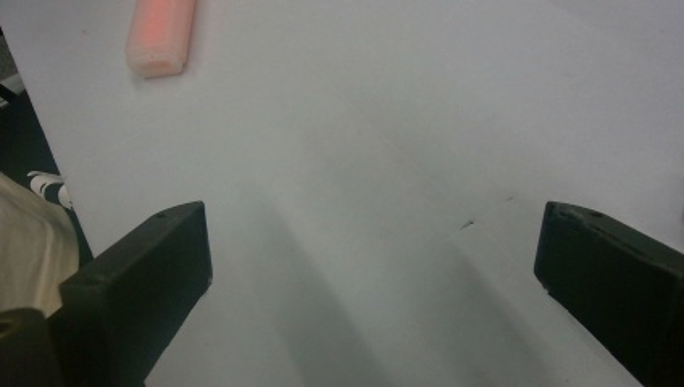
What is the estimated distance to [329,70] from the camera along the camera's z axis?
161mm

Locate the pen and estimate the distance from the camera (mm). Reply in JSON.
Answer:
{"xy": [163, 33], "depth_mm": 166}

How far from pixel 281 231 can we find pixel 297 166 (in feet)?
0.090

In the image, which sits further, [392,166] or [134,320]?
[392,166]

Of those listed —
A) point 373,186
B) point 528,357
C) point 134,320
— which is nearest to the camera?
point 134,320

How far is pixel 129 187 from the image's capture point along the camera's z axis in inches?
5.77

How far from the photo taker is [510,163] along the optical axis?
13.3 centimetres

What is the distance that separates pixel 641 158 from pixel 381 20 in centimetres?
12.4

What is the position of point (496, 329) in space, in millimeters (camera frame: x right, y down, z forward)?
(49, 43, 110)

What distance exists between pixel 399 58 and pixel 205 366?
0.477 feet

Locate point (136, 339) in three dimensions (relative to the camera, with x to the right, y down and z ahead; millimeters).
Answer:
(-37, 26, 63)

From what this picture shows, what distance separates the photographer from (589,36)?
0.154 meters

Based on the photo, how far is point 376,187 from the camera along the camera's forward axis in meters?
0.135

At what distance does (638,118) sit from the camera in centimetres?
13.5

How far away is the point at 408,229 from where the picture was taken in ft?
0.415

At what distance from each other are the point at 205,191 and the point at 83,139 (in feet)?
0.230

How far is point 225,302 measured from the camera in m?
0.123
